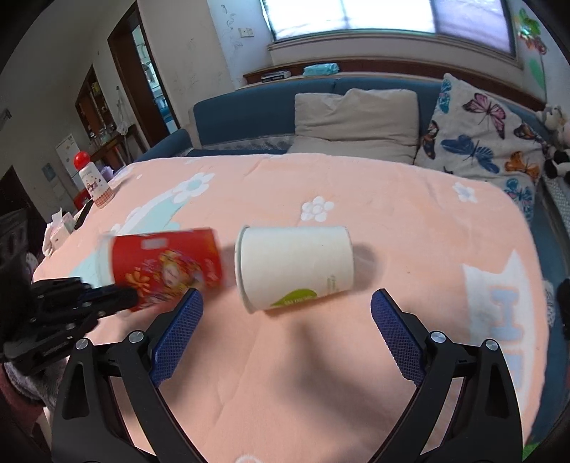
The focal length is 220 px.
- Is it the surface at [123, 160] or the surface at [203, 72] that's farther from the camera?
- The surface at [123, 160]
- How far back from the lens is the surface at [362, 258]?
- About 8.0 inches
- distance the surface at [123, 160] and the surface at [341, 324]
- About 135.2 inches
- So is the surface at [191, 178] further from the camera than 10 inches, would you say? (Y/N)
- Y
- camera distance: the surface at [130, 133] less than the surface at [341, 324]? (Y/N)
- N
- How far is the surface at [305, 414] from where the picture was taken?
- About 4.6 inches
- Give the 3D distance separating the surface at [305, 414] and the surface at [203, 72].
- About 70.7 inches
